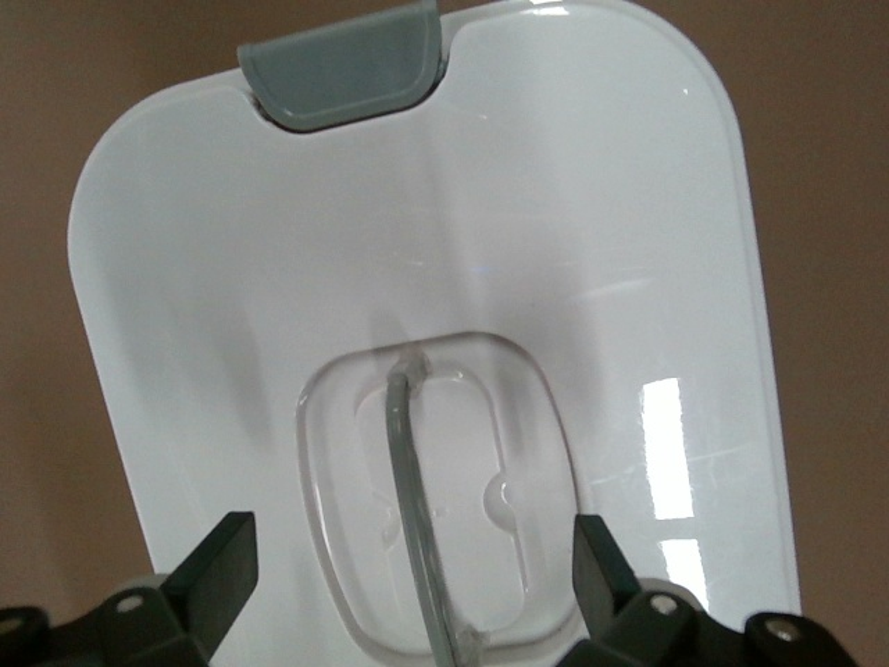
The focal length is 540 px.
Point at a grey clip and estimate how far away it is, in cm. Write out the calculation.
Pixel: (339, 63)
Opposite edges: (253, 95), (443, 47)
Size in pixels = √((443 − 253)² + (95 − 47)²) = 196 px
True size ≈ 6.2 cm
Distance from the camera = focal length × true size / size in pixels = 540 × 6.2 / 196 = 17.1 cm
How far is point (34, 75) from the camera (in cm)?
33.4
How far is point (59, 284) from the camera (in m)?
0.353
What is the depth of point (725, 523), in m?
0.181
